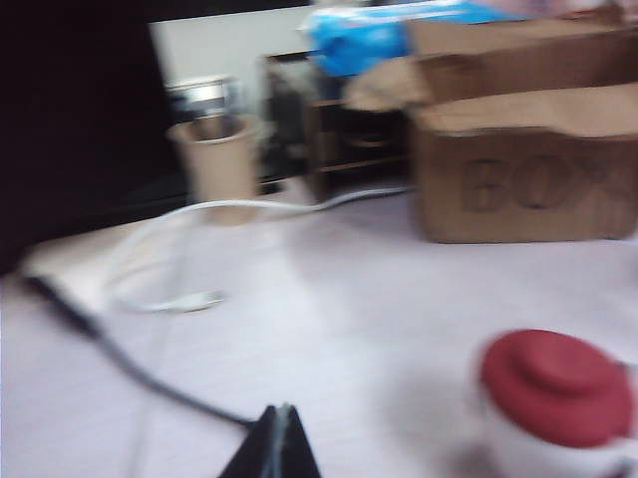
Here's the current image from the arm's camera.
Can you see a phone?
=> No.
How far would I have to move to get from the surface at [40, 102] to the surface at [489, 432] in a straight line in mm? Number only.
=> 357
Can you see the paper box?
=> Yes.
